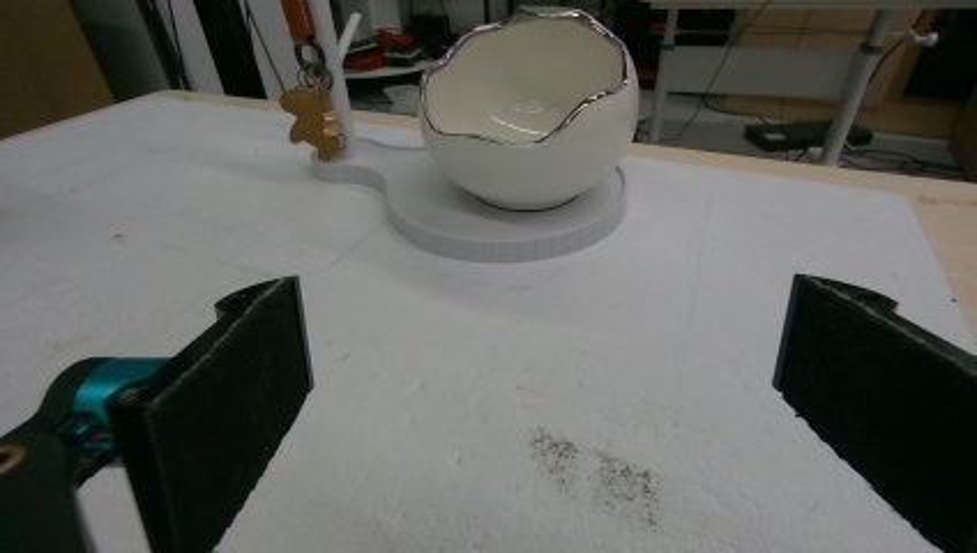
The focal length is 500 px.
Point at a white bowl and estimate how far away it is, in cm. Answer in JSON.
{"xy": [531, 86], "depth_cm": 34.5}
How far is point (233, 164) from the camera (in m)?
0.43
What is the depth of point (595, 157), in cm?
28.0
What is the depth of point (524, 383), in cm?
22.1
